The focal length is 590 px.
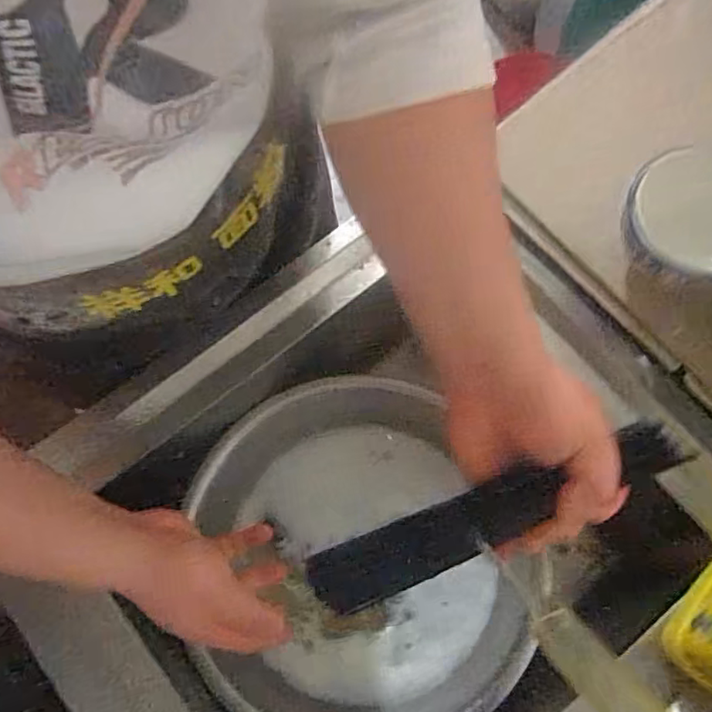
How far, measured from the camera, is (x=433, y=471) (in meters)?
0.710

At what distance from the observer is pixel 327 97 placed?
341mm

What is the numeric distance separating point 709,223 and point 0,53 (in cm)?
56.4

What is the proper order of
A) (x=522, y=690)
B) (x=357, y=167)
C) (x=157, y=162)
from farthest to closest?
1. (x=522, y=690)
2. (x=357, y=167)
3. (x=157, y=162)

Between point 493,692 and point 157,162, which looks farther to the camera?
point 493,692

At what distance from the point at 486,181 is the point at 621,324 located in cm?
30.6

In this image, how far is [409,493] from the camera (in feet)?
2.331

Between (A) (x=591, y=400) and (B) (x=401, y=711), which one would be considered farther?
(B) (x=401, y=711)

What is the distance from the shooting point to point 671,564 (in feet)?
1.725

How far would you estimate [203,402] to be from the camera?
1.957ft

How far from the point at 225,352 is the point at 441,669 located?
0.423 metres

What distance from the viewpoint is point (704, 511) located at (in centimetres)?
52.7

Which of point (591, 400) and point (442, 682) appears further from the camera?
point (442, 682)

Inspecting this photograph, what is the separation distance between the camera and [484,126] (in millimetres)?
354

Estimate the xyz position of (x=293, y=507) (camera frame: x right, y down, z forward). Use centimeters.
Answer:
(-7.6, 19.0, 71.7)

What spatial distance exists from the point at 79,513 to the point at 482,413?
0.895 ft

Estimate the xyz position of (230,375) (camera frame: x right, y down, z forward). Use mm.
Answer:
(-126, 23, 606)

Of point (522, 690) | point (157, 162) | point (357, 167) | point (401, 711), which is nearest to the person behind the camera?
point (157, 162)

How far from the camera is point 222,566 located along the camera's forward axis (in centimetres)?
40.8

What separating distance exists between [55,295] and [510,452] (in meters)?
0.331

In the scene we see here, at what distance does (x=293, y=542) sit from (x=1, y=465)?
38.8cm

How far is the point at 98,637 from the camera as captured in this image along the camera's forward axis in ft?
1.646

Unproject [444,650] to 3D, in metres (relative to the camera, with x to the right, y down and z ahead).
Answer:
(0.102, 0.339, 0.643)
